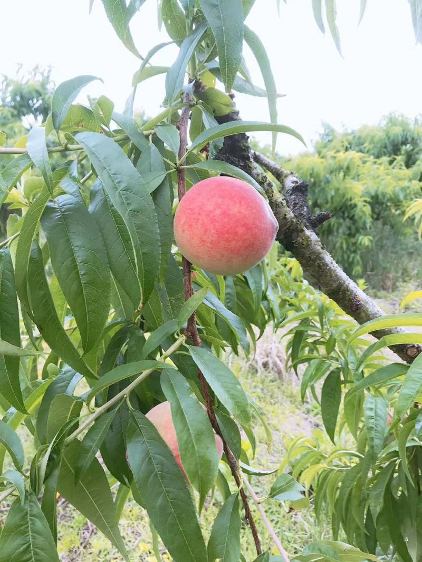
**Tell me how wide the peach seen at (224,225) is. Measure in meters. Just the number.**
0.072

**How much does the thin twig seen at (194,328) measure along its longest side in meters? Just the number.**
0.361

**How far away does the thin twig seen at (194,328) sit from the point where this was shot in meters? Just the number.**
0.474

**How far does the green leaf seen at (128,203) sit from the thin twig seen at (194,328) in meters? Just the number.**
0.117

